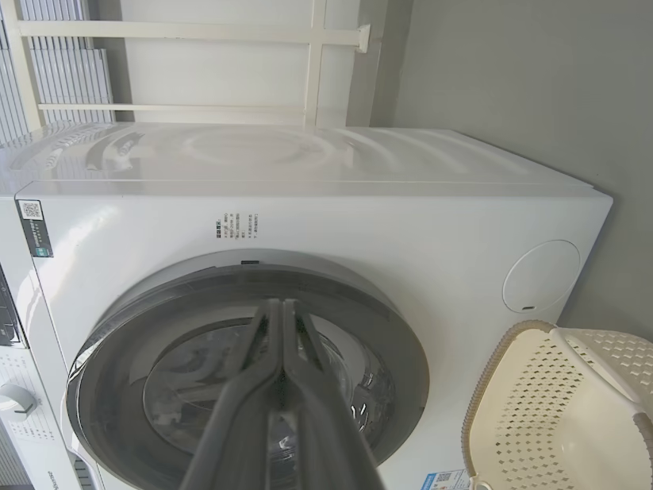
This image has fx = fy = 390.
### What distance separates point (624,489) from the camera?
approximately 51.7 centimetres

### What distance separates point (309,119) from the camera?
approximately 110.2 centimetres

### What distance separates point (316,86) from the camera?
approximately 106.4 centimetres

